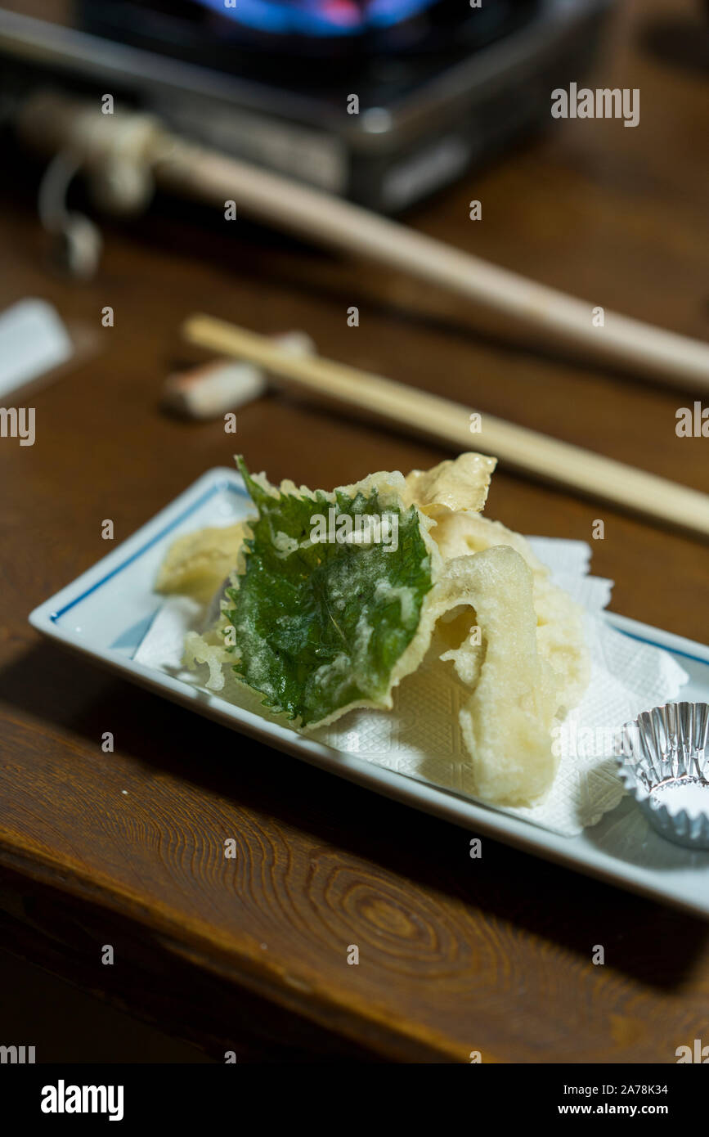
[request] 4 inches wide hole, the vegetable tempura piece at (325, 597) pass or not
Answer yes or no.
[reply] Yes
